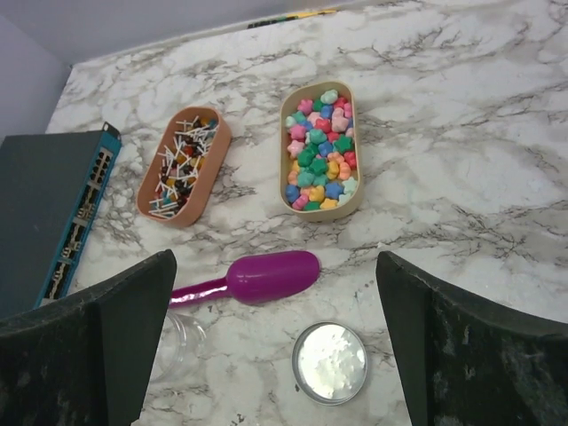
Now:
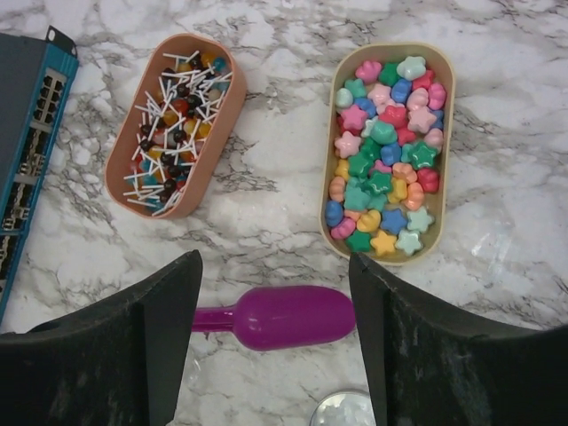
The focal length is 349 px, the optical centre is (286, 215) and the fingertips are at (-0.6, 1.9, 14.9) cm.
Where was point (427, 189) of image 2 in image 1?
[351, 164]
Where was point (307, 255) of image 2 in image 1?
[280, 231]
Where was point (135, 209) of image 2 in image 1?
[156, 217]
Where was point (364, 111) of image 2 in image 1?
[303, 126]
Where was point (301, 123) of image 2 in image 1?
[268, 148]
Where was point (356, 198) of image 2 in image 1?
[303, 177]
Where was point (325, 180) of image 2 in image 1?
[282, 172]
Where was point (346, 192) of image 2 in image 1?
[297, 176]
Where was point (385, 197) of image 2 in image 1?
[325, 176]
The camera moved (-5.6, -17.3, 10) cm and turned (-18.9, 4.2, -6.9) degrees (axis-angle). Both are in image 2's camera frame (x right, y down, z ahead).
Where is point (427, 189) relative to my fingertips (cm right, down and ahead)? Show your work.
Same point in image 1: (351, 164)
Lens distortion: small
With the camera's turn undone = (351, 164) rotated by (18.9, -4.2, 6.9) degrees = (344, 45)
Shift in y = 45 - 189 = -144 px
Pixels from centre = 45 - 215 = -170 px
Depth = (focal length × move down - pixels from centre × move ahead) / shift = (349 × (-17.3) - (-170) × 10) / (-144) = (-6037.7 - (-1700)) / (-144) = -4337.7 / (-144) = 30.1 cm
Right of the camera = (x - centre x) × depth / focal length = (427 - 286) × 30.1 / 349 = 12.2 cm
Down from the camera = (y - centre y) × depth / focal length = (189 - 215) × 30.1 / 349 = -2.2 cm
From the fingertips = (right, down, depth) - fingertips = (12.2, -2.2, 30.1) - (-0.6, 1.9, 14.9) = (12.8, -4.1, 15.2) cm
Between the fingers? no
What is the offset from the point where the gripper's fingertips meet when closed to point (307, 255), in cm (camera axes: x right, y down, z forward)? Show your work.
Same point in image 1: (280, 231)
Lens distortion: small
With the camera's turn undone = (280, 231) rotated by (18.9, -4.2, 6.9) degrees = (259, 111)
Shift in y = 111 - 255 = -144 px
Pixels from centre = 111 - 215 = -104 px
Depth = (focal length × move down - pixels from centre × move ahead) / shift = (349 × (-17.3) - (-104) × 10) / (-144) = (-6037.7 - (-1040)) / (-144) = -4997.7 / (-144) = 34.7 cm
Right of the camera = (x - centre x) × depth / focal length = (307 - 286) × 34.7 / 349 = 2.1 cm
Down from the camera = (y - centre y) × depth / focal length = (255 - 215) × 34.7 / 349 = 4.0 cm
From the fingertips = (right, down, depth) - fingertips = (2.1, 4.0, 34.7) - (-0.6, 1.9, 14.9) = (2.7, 2.1, 19.8) cm
Between the fingers? no
